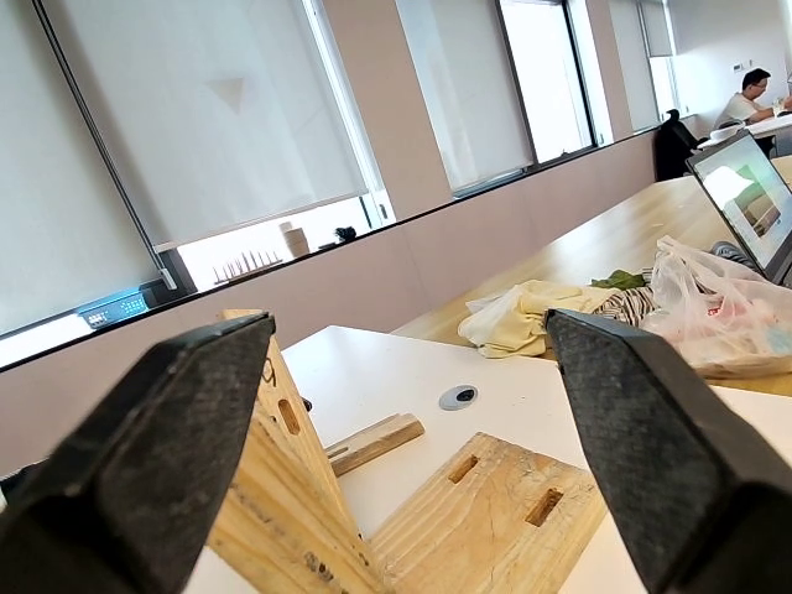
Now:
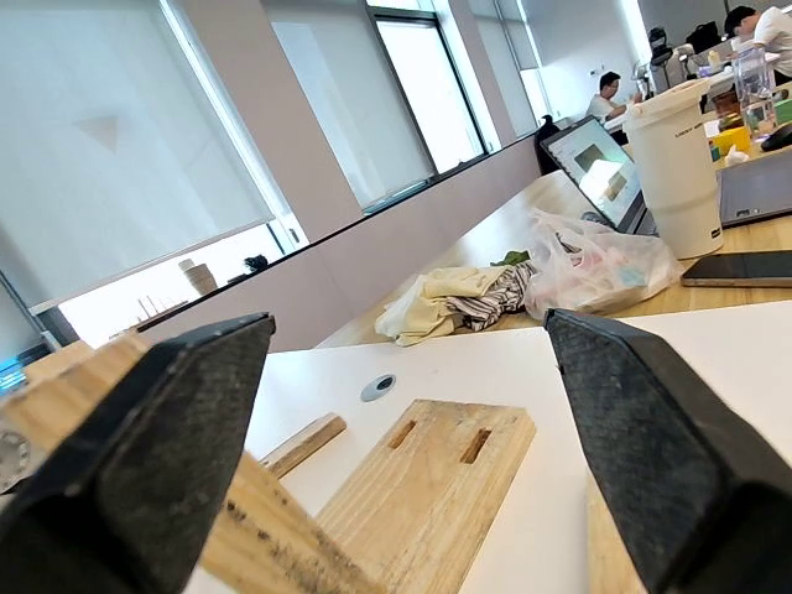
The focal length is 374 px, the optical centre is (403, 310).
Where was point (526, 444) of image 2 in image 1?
hidden
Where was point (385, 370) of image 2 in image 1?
[466, 380]
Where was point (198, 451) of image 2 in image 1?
on the gripper
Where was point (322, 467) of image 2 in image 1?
[397, 469]
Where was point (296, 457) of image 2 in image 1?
[373, 452]
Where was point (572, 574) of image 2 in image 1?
out of view
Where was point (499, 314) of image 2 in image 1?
hidden
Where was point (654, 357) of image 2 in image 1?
on the gripper
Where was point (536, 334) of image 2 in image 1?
hidden
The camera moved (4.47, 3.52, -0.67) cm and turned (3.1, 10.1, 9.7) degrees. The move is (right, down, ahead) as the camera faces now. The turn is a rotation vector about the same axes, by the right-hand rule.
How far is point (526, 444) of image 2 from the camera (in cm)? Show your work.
Match in image 1: hidden, so can't triangulate
Depth by eye ~ 31.8 cm
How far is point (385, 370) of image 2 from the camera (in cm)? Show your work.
Match in image 1: (466, 380)
Lens distortion: small
Corrected for the turn = (466, 380) rotated by (-3.1, -10.1, -9.7) degrees = (413, 394)
Disparity in x = 413 - 385 = 28 px
Pixels from centre = 413 - 403 = 10 px
Depth = (focal length * move right - pixels from centre * move ahead) / disparity = (374 * 4.47 - 10 * (-0.67)) / 28 = (1671.78 - (-6.7)) / 28 = 1678.48 / 28 = 59.9 cm
